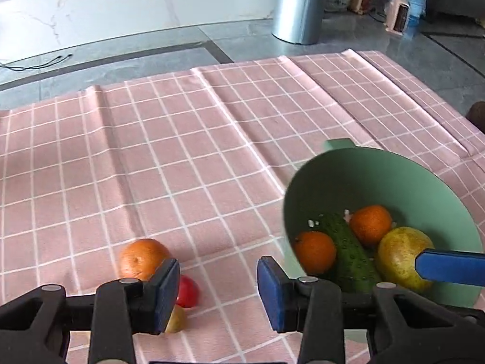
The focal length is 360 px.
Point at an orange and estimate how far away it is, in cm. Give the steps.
Pixel: (315, 252)
Edge pixels: (305, 231), (325, 271)
Size in pixels = √((325 - 305)² + (271 - 231)²) = 45 px
Physical size ≈ 3.8 cm
Depth = focal length × physical size / size in pixels = 360 × 3.8 / 45 = 30.4 cm
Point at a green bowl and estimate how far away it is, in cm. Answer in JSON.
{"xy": [352, 177], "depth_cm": 34.5}
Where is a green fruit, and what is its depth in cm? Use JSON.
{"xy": [402, 244], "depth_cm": 28.0}
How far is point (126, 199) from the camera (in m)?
0.372
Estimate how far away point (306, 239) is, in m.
0.288
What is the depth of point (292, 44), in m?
1.609
